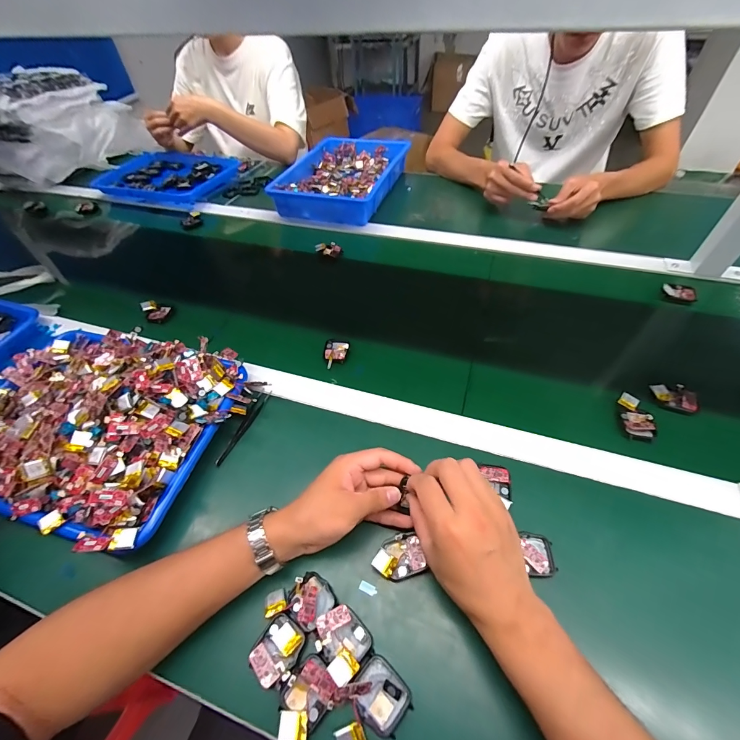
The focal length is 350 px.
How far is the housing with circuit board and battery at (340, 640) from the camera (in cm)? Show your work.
Edges: (320, 615), (356, 673)
Physical span ≈ 6.0 cm
Span in pixels = sqrt((356 - 320)^2 + (673 - 615)^2) = 68 px
Distance from the camera = focal length * physical span / span in pixels = 350 * 6.0 / 68 = 30.9 cm
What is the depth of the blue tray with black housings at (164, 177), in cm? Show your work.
Edges: (101, 173), (227, 186)
Physical span ≈ 34.7 cm
Span in pixels = sqrt((227 - 101)^2 + (186 - 173)^2) = 127 px
Distance from the camera = focal length * physical span / span in pixels = 350 * 34.7 / 127 = 95.6 cm
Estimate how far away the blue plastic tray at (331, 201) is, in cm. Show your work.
Edges: (266, 187), (389, 191)
Physical span ≈ 31.3 cm
Span in pixels = sqrt((389 - 266)^2 + (191 - 187)^2) = 123 px
Distance from the camera = focal length * physical span / span in pixels = 350 * 31.3 / 123 = 89.1 cm
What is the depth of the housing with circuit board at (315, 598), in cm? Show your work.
Edges: (327, 581), (293, 619)
Physical span ≈ 4.7 cm
Span in pixels = sqrt((327 - 293)^2 + (619 - 581)^2) = 51 px
Distance from the camera = focal length * physical span / span in pixels = 350 * 4.7 / 51 = 32.3 cm
